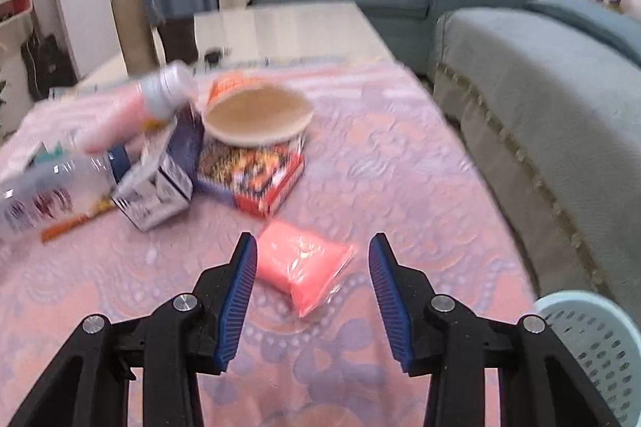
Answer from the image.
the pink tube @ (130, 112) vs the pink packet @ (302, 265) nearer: pink packet
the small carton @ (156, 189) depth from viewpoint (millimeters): 204
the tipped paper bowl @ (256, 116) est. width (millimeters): 51
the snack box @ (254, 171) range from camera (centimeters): 25.0
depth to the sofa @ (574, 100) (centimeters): 41.0
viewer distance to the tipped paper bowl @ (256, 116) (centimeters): 27.0
